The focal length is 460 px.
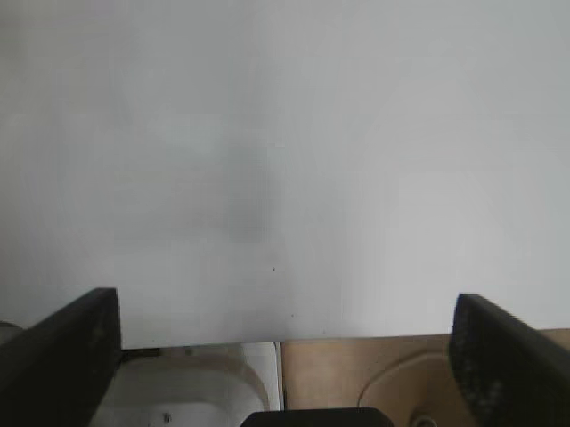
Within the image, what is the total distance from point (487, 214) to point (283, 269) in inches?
5.28

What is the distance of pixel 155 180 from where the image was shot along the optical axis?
0.961 ft

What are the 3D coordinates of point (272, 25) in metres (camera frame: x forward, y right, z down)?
(0.281, -0.010, -0.109)

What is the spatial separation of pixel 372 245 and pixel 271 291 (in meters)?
0.072

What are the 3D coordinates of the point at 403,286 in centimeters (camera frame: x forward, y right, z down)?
(29.4, 7.4, 5.3)

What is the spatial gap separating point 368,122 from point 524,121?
0.320 feet

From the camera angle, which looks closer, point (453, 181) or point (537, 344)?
point (537, 344)

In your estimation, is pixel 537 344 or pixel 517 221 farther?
pixel 517 221

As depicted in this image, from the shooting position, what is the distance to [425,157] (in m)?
0.291

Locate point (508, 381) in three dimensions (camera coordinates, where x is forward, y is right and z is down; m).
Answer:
(0.096, 0.046, 0.037)

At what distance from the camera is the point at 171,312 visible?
0.295m

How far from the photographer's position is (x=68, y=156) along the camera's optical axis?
29.3cm

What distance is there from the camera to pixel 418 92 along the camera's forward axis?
0.951 feet

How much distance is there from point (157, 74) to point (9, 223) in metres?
0.135

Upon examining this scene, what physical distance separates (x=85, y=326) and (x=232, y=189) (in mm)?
196

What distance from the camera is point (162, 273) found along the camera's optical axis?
0.295 m

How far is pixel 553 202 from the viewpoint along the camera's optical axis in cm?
29.1

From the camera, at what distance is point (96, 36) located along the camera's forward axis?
0.282 metres

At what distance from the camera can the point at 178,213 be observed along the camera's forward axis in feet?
0.963

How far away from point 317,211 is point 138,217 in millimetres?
115
